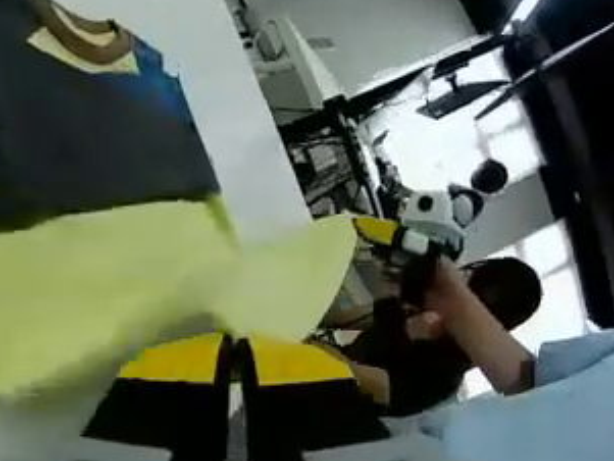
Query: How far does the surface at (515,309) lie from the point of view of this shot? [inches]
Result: In this image, the depth of the surface at (515,309) is roughly 38.3 in.
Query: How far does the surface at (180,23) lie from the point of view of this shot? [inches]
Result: In this image, the depth of the surface at (180,23) is roughly 22.4 in.
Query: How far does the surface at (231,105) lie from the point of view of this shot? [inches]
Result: In this image, the depth of the surface at (231,105) is roughly 26.2 in.
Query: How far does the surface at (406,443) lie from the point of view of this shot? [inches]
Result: In this image, the depth of the surface at (406,443) is roughly 2.8 in.
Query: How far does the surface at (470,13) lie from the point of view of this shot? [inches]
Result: In this image, the depth of the surface at (470,13) is roughly 168.8 in.
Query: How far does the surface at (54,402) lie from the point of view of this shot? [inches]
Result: In this image, the depth of the surface at (54,402) is roughly 7.7 in.
